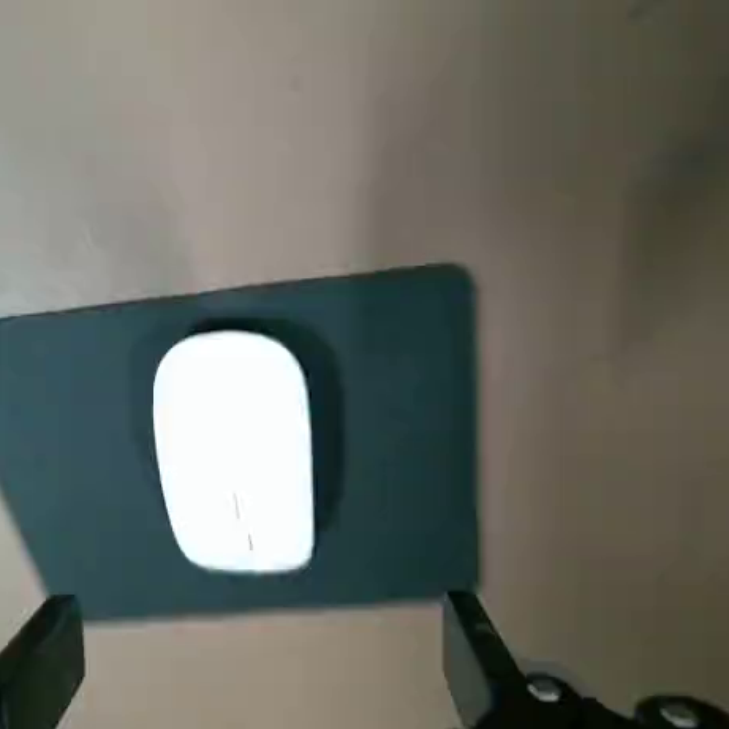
**Question:** I need the width of the mouse at x=236, y=446. Roughly is fine. Tell me briefly.
**Answer:** Maybe 6 cm.

